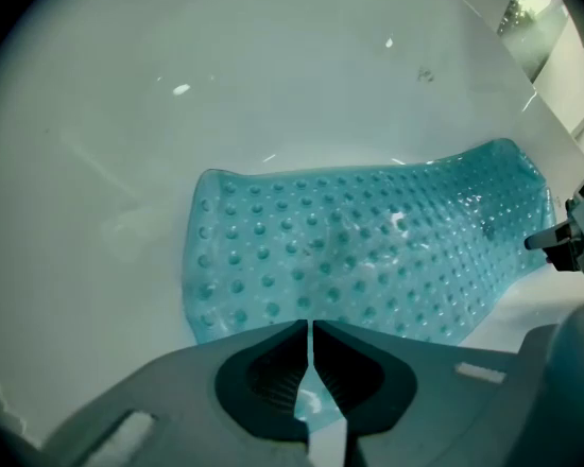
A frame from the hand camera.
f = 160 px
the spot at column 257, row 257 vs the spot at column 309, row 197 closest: the spot at column 257, row 257
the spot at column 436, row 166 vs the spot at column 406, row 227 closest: the spot at column 406, row 227
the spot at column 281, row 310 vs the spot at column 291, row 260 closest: the spot at column 281, row 310
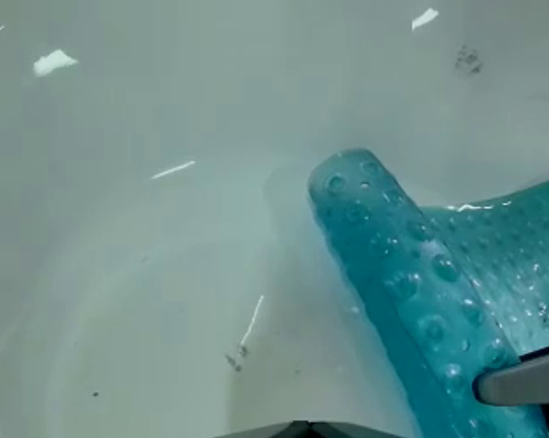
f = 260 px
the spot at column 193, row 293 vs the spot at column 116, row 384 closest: the spot at column 116, row 384
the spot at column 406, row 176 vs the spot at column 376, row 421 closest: the spot at column 376, row 421
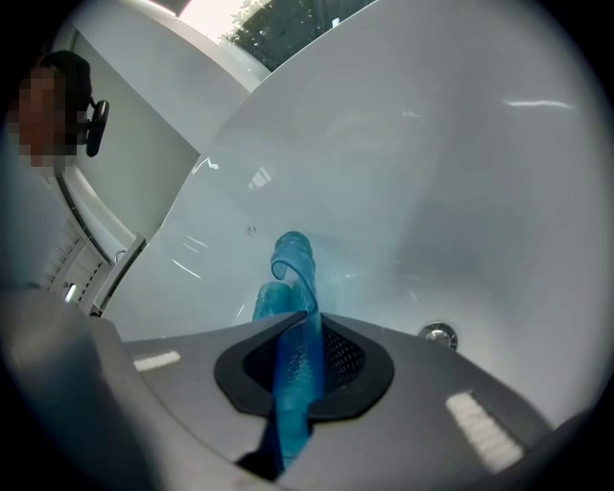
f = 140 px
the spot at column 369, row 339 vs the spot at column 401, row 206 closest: the spot at column 369, row 339
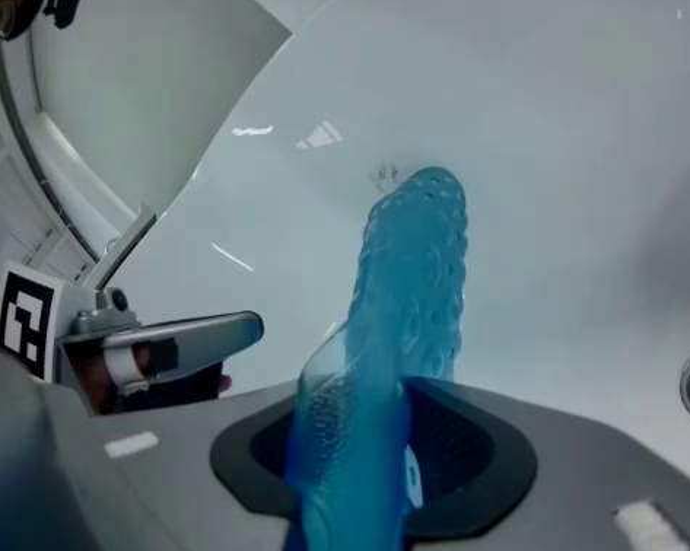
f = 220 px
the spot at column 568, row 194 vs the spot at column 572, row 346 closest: the spot at column 568, row 194
